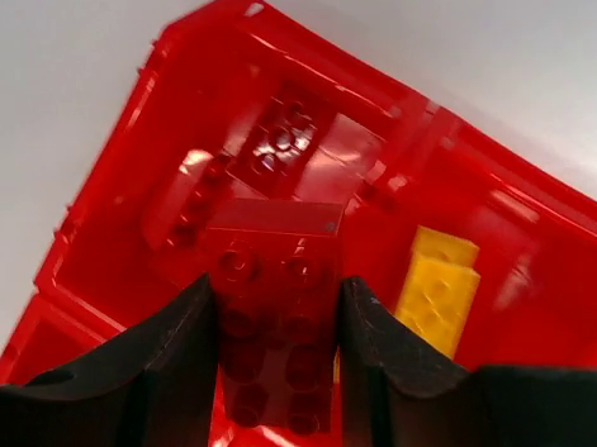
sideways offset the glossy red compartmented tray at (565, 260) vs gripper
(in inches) 6.0 to the right
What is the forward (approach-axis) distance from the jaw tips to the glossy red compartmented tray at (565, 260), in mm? 74
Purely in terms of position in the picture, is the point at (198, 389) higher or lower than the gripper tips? lower
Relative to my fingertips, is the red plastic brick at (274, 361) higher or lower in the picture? lower
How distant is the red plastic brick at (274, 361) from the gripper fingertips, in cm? 2.5
